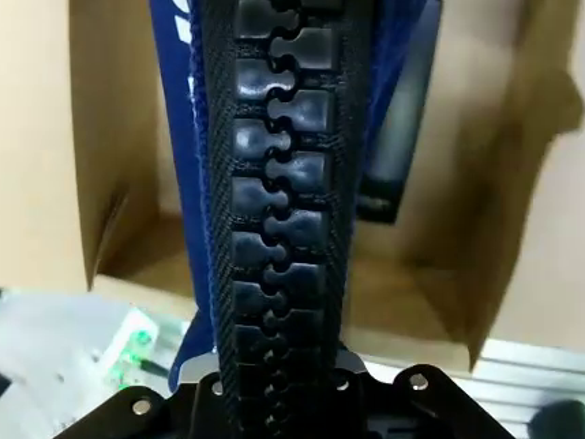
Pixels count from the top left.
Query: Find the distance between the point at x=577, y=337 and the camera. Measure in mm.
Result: about 290 millimetres
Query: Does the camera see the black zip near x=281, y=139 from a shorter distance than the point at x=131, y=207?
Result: yes
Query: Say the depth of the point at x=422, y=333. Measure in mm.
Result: about 226 millimetres
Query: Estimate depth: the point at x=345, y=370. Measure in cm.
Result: about 10.8 centimetres
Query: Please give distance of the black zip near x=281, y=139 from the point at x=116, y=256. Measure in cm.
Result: about 19.7 centimetres
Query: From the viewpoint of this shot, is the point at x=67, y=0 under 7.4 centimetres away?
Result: no
